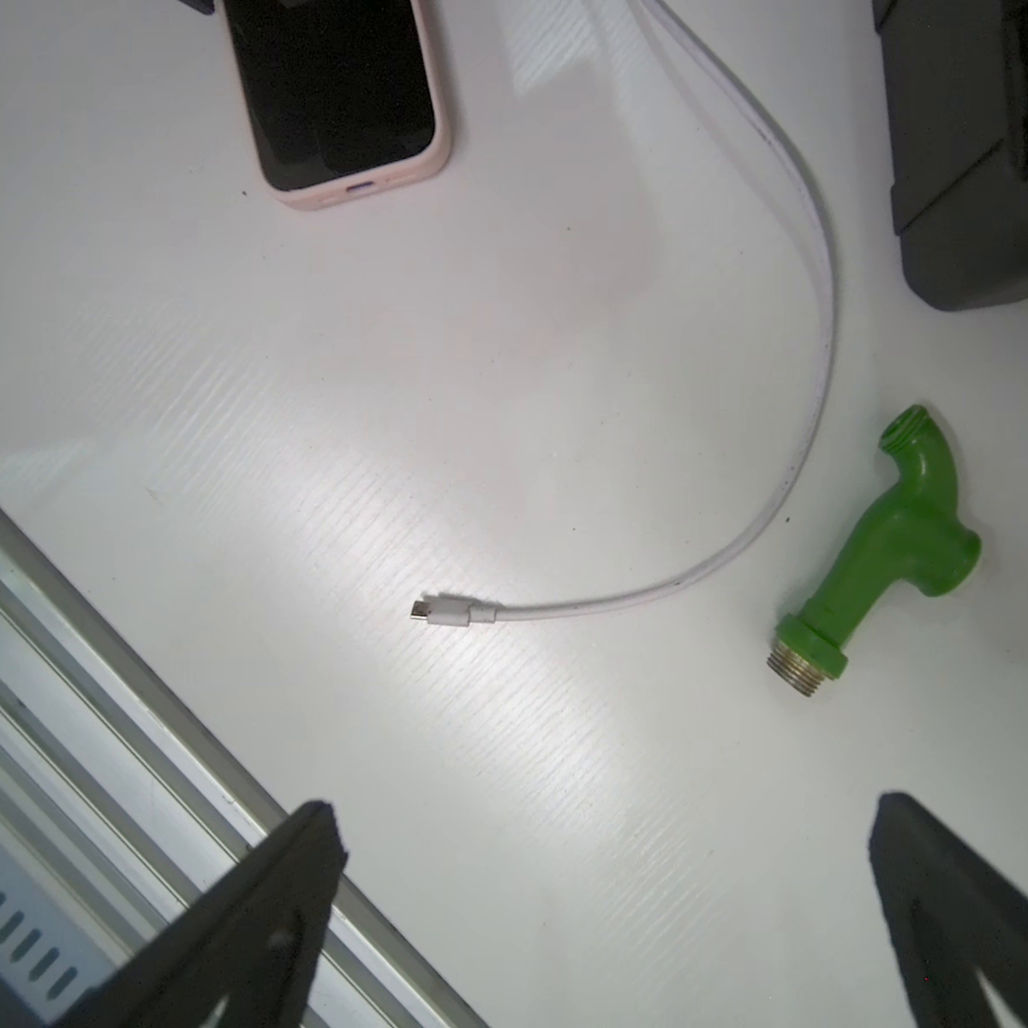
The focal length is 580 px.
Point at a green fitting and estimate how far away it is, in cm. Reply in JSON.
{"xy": [913, 544], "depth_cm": 20.8}
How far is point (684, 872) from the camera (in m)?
0.239
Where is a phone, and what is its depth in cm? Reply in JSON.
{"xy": [337, 66], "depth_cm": 21.9}
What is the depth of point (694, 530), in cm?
23.0
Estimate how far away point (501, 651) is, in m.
0.236
